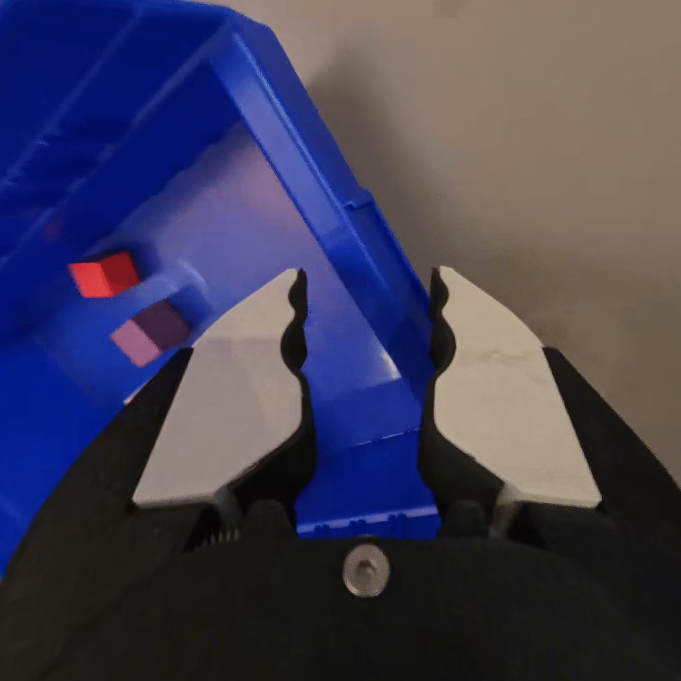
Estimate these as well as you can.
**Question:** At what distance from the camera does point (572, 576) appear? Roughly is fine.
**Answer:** 5 centimeters

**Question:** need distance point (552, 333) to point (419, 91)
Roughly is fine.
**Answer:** 12 centimeters

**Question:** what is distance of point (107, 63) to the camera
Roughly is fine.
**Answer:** 10 centimeters

